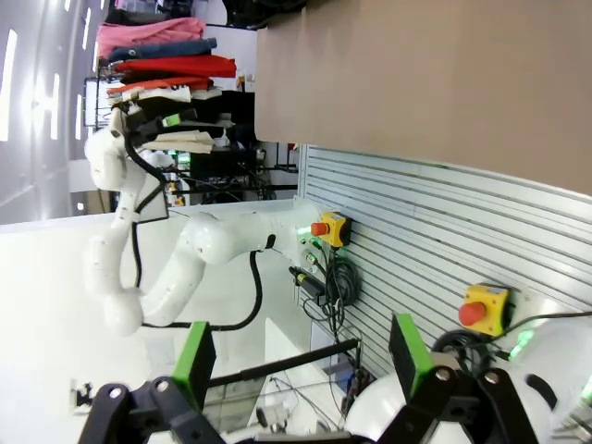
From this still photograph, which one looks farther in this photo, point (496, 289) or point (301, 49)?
point (301, 49)

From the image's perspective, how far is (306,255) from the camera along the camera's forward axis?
3.361 feet

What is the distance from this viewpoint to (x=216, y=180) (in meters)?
3.55

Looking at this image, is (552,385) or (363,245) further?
(363,245)

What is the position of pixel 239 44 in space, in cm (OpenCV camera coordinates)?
(-64.4, -207.2, 339.5)

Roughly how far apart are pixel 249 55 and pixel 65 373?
11.248 feet

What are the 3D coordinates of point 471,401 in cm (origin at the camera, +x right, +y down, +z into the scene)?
(5.7, 5.6, 8.8)

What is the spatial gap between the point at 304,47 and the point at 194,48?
4.488 feet

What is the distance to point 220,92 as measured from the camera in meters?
2.01

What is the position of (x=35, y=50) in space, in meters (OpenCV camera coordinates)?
(-3.407, -2.325, 2.980)

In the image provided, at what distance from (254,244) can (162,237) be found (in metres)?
0.52

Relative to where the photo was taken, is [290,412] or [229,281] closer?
[290,412]

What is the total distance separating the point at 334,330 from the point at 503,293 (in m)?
0.58

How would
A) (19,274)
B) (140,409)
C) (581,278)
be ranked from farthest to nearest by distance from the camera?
(19,274) > (581,278) > (140,409)

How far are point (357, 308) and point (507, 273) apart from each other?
0.48 m

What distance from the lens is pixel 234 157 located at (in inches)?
128.15

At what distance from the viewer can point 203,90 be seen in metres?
1.94

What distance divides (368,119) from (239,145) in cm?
296.1

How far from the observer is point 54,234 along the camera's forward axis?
101.6 cm

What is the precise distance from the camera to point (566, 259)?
0.41m

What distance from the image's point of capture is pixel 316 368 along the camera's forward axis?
100.1 cm

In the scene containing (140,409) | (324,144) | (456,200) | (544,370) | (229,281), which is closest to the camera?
(140,409)

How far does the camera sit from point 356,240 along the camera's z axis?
35.78 inches
